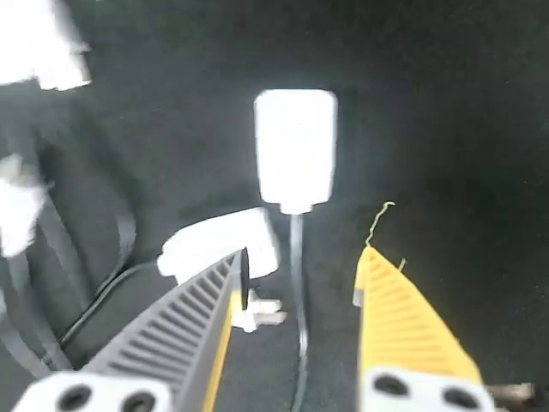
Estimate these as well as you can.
camera to the white rectangular outlet socket seen at (294, 147) distance pls
Report lengths in centimeters. Tell me briefly. Depth: 17.4 cm.
How far into the scene is the surface at (348, 280), counting from the camera, in centimeters? Tell me briefly. Depth: 21.2 cm.
Do you think the surface at (369, 359) or the surface at (60, 121) is closer to the camera? Answer in a sentence. The closer one is the surface at (369, 359).
Now find how far the white two-prong plug seen at (221, 246) is from the surface at (369, 359). Report lengths in centimeters. Tell me briefly. approx 12.0 cm
What's the distance from my viewpoint to the white two-prong plug seen at (221, 246), in centimeters? Tell me briefly. 19.5 cm, roughly.
How far into the scene is the surface at (327, 204), counting from the camera, in centimeters? Tell me briefly. 20.3 cm from the camera.
Need depth of the surface at (281, 251) from the camera. Report lengths in centimeters. Answer in a sentence. It's about 21.1 cm away.
depth from camera for the surface at (135, 300)
Report lengths in centimeters. Answer in a sentence. The camera is 23.1 cm from the surface at (135, 300).
